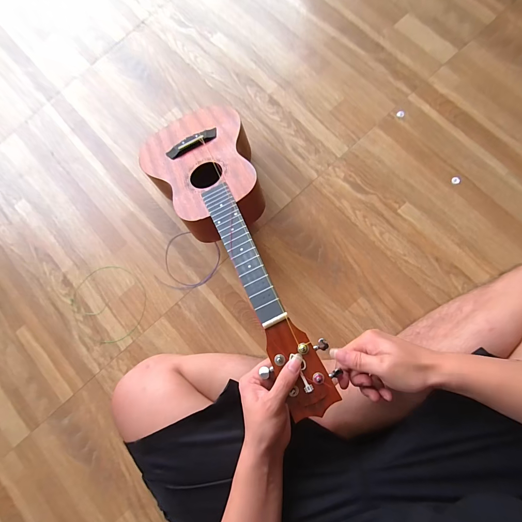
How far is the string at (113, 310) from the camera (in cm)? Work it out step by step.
Opposite edges: (109, 265), (109, 344)
Real span ≈ 16.5 cm
Apparent span = 344 - 265 = 79 px
Focal length ≈ 290 px
Distance = focal length * real span / apparent span = 290 * 16.5 / 79 = 60.6 cm
